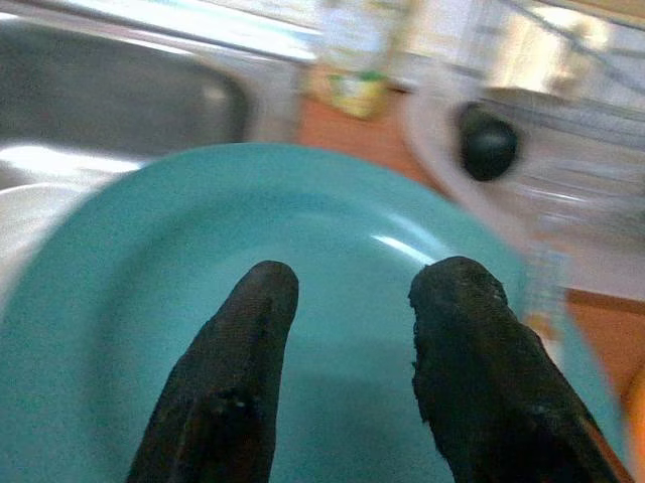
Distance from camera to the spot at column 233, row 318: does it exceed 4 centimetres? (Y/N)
Y

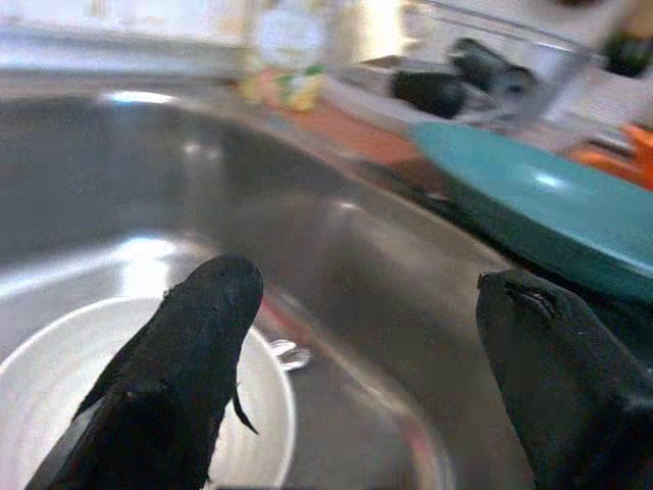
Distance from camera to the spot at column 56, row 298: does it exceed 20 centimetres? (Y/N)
Y

